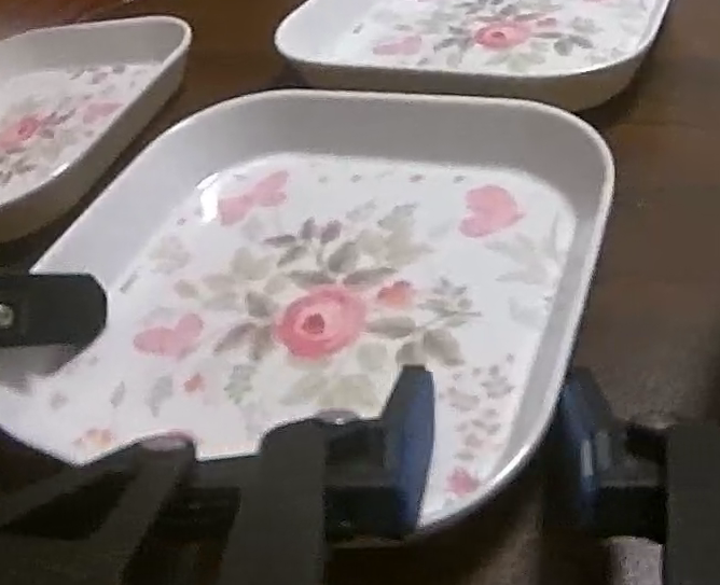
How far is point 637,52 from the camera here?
9.55 inches

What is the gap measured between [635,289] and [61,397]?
142 mm

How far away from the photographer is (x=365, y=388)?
16.8 cm

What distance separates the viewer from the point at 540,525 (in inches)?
5.71

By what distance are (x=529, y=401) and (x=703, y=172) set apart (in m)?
0.115

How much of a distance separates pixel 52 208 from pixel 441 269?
0.469 feet

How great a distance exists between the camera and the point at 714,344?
17.4 cm

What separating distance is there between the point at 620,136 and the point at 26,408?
0.192 metres

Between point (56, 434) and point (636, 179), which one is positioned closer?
point (56, 434)

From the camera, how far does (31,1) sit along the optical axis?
92.4 centimetres

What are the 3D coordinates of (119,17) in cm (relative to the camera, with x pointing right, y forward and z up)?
(-14.4, 43.2, 15.3)

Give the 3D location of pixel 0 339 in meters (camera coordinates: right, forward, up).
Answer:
(-0.084, 0.173, -0.012)

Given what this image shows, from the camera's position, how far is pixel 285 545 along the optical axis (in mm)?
75

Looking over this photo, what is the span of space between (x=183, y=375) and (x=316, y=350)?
0.104 ft

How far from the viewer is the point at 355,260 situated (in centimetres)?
19.7

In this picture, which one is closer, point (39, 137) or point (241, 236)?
point (241, 236)

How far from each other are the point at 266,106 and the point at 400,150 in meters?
0.053

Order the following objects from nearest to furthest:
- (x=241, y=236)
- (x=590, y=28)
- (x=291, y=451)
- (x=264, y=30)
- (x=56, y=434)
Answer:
(x=291, y=451) → (x=56, y=434) → (x=241, y=236) → (x=590, y=28) → (x=264, y=30)

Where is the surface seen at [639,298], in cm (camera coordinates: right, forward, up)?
(6.8, 18.9, -0.2)

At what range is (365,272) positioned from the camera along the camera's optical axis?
0.193m

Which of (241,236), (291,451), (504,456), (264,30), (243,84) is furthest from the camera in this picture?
(264,30)

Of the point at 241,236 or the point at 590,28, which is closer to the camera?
the point at 241,236

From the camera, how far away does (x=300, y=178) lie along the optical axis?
0.764 ft
